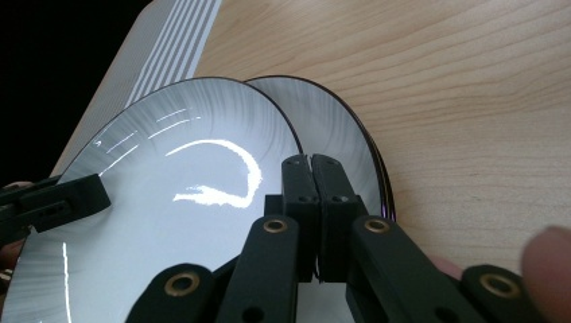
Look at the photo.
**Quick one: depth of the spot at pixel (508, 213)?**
Approximately 108 millimetres

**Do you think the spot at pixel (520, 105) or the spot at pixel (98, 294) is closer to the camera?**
The spot at pixel (520, 105)

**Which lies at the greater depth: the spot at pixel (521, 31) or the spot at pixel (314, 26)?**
The spot at pixel (314, 26)

